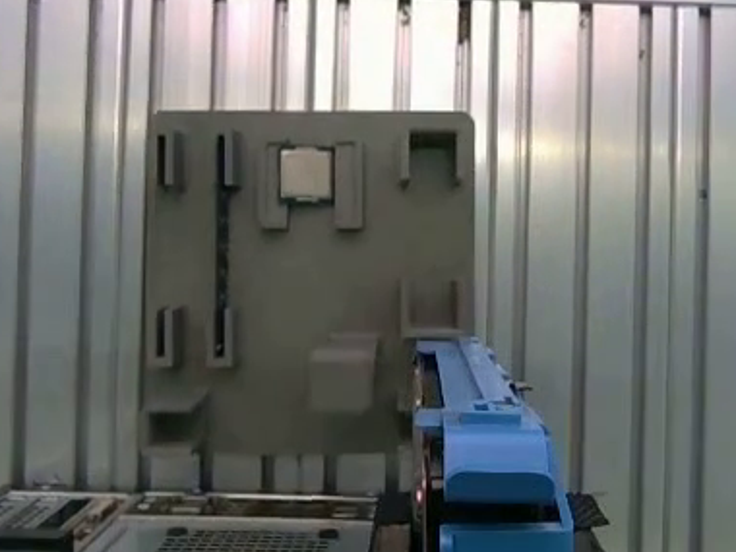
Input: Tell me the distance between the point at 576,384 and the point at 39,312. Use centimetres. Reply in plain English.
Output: A string stretched from the point at 576,384 to the point at 39,312 would measure 35.0 centimetres.
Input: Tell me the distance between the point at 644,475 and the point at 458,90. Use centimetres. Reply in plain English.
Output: A string stretched from the point at 644,475 to the point at 458,90 would measure 28.0 centimetres.
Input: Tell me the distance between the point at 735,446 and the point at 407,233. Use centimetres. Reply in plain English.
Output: A string stretched from the point at 735,446 to the point at 407,233 would measure 25.7 centimetres.
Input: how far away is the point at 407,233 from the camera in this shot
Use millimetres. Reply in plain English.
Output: Along the camera's viewing axis, the point at 407,233 is 489 millimetres out.
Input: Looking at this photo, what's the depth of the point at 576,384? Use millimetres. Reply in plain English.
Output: The point at 576,384 lies at roughly 498 millimetres from the camera.
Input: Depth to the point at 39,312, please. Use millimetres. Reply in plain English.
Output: Looking through the camera, the point at 39,312 is about 512 millimetres away.
